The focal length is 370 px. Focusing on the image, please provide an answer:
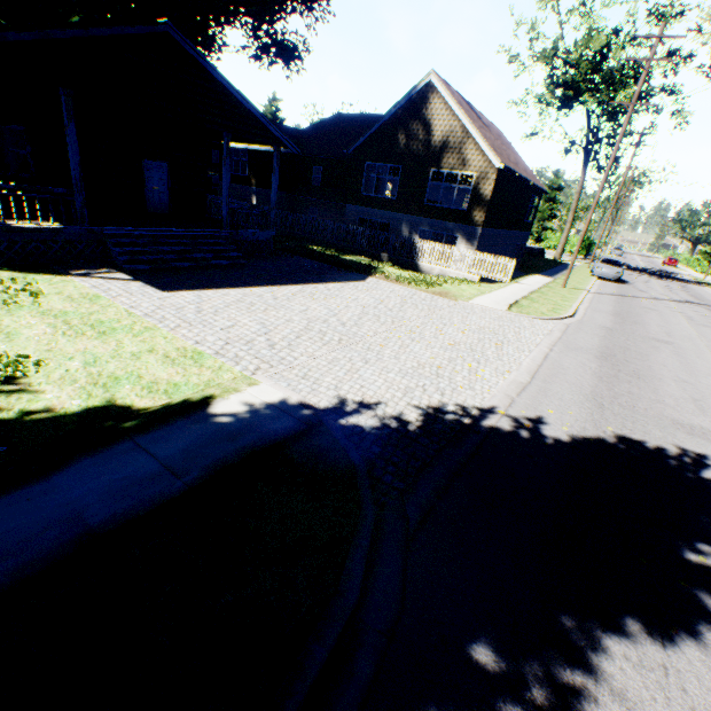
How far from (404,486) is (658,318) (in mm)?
19197

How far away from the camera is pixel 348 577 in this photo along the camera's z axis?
314cm

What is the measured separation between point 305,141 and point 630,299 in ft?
98.8

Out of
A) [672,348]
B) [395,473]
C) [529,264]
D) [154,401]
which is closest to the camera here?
[395,473]

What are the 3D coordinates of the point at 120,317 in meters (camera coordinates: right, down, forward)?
(-5.03, -0.82, 7.82)

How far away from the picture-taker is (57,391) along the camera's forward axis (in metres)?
5.07

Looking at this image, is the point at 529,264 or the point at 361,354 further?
the point at 529,264

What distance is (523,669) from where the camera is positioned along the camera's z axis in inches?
110

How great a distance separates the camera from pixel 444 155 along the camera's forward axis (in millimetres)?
22466

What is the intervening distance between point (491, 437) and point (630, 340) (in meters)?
10.3

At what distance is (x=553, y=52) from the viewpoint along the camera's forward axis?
31636mm

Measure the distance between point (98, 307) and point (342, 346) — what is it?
216 inches

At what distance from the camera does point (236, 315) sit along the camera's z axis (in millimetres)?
8937

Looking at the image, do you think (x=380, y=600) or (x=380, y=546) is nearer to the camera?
(x=380, y=600)

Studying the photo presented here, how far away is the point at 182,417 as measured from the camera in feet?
15.7

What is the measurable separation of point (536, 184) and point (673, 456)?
2909 cm

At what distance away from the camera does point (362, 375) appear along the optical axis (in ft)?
22.5

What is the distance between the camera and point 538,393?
741cm

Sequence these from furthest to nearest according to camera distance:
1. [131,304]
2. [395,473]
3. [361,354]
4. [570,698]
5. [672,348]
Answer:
1. [672,348]
2. [131,304]
3. [361,354]
4. [395,473]
5. [570,698]

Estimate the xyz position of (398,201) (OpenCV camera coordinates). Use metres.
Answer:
(2.91, -10.41, 24.84)

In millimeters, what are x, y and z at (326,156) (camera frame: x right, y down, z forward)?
(-2588, -17669, 32622)

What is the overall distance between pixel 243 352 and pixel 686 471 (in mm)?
7581

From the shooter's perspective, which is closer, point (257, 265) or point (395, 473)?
point (395, 473)
